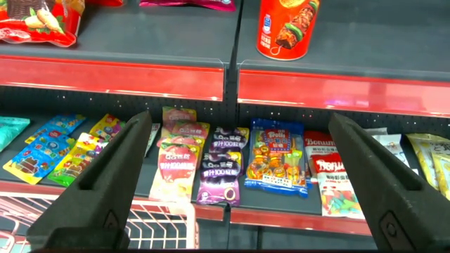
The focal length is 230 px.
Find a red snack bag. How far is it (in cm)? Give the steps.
Position in the image: (339, 200)
Endpoints: (331, 153), (343, 216)
Span in pixels = sqrt((343 - 331)**2 + (216 - 153)**2) = 64 px
Real span ~ 16.2 cm
Distance = focal length * real span / span in pixels = 230 * 16.2 / 64 = 58.2 cm
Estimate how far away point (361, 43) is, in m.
0.318
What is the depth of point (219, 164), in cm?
63.8
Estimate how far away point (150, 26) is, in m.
0.350
